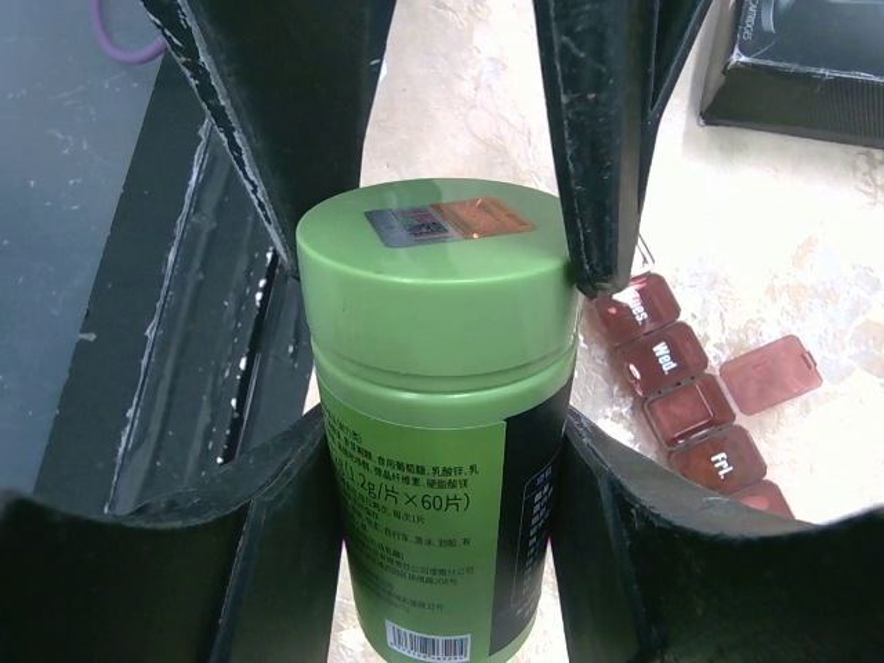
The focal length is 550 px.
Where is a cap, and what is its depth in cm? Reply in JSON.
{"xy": [434, 276], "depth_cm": 7.5}
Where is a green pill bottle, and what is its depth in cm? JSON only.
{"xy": [444, 303], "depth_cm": 7.5}
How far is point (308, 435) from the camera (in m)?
0.109
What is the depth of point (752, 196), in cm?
30.2
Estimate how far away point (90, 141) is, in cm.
35.7
